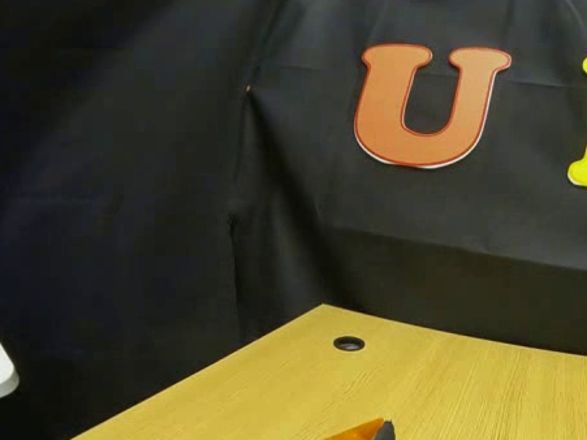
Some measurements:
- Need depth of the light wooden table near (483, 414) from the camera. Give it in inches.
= 16.9
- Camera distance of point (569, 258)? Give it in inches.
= 22.5
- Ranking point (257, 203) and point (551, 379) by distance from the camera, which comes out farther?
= point (257, 203)
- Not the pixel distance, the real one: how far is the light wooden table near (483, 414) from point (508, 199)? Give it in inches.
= 16.3
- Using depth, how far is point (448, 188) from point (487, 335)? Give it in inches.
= 12.4
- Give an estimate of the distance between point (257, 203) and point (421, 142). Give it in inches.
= 14.7
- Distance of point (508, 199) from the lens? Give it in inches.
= 25.2
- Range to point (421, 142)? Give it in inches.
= 28.3
